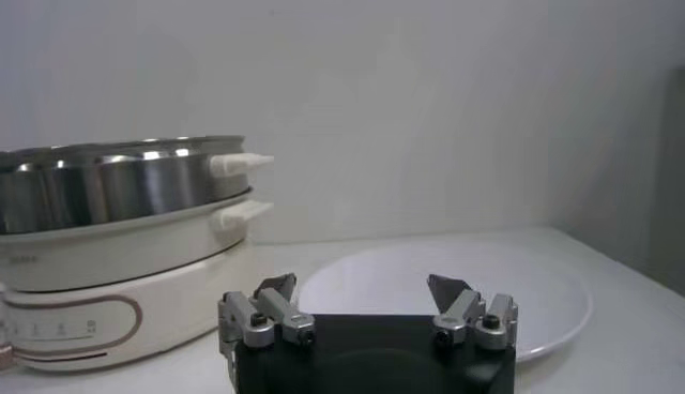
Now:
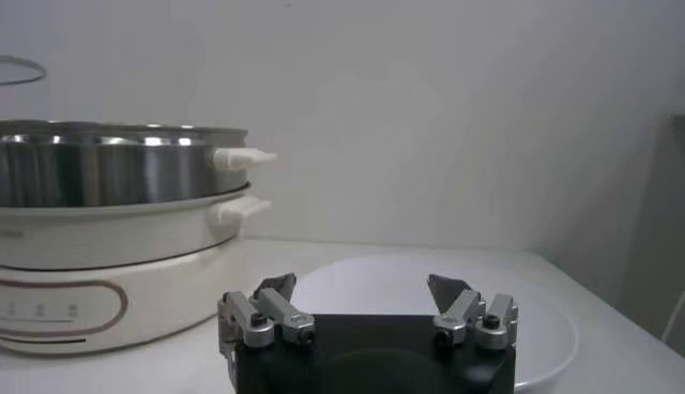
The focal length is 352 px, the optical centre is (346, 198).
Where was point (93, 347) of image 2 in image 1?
[115, 360]
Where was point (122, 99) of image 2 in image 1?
[126, 125]
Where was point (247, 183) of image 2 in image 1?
[249, 188]
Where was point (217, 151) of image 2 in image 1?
[213, 159]
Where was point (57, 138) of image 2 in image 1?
[61, 163]
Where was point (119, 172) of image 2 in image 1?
[120, 189]
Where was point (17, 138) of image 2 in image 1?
[23, 168]
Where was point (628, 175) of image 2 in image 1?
[636, 138]
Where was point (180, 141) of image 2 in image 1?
[178, 153]
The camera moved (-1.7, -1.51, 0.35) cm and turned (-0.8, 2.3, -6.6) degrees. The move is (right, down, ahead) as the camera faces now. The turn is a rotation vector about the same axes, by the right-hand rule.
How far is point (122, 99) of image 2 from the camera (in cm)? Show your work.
Same point in image 1: (126, 125)
Lens distortion: small
With the camera's turn undone = (126, 125) rotated by (0.8, -2.3, 6.6) degrees = (116, 91)
Shift in y = 91 - 99 = -8 px, too small to triangulate
Depth by eye ~ 72.7 cm
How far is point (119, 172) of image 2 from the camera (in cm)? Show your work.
Same point in image 1: (120, 189)
Lens distortion: small
With the camera's turn undone = (120, 189) rotated by (0.8, -2.3, 6.6) degrees = (102, 156)
Shift in x = 102 - 119 = -17 px
Pixels from centre = 102 - 346 = -244 px
Depth = (focal length * move right - pixels from centre * move ahead) / shift = (352 * (-1.7) - (-244) * 0.35) / (-17) = (-598.4 - (-85.4)) / (-17) = -513 / (-17) = 30.2 cm
